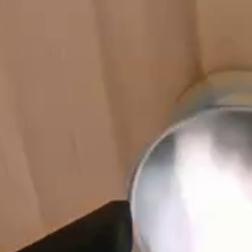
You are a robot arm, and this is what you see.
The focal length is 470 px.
Pixel (193, 10) is how far from the camera? Roughly is fine. Use a full sentence.
Answer: From the lens, pixel (193, 10) is about 0.22 m away.
If you stretched a string from pixel (149, 69) straight to pixel (56, 29), how long would it be? Roughly is fine. Use a full sentence.
Answer: In the real scene, pixel (149, 69) and pixel (56, 29) are separated by 0.05 m, point to point.
From where this photo was taken, how far away is pixel (64, 193)? Roughly is fine. Use a full sentence.
Answer: Seen from the camera, pixel (64, 193) lies at a depth of 0.25 m.
Estimate how far pixel (193, 10) lies from pixel (176, 105) in the physical scene. Roughly is fine. Use a full sentence.
Answer: The estimated distance from pixel (193, 10) to pixel (176, 105) is 0.04 m.
What distance is pixel (73, 193) from the camera at? Roughly is fine. Use a full sentence.
Answer: Pixel (73, 193) appears at a camera distance of 0.25 m.
What distance is pixel (149, 69) from the camera at? Roughly is fine. Use a full sentence.
Answer: The camera sees pixel (149, 69) at a depth of 0.23 m.
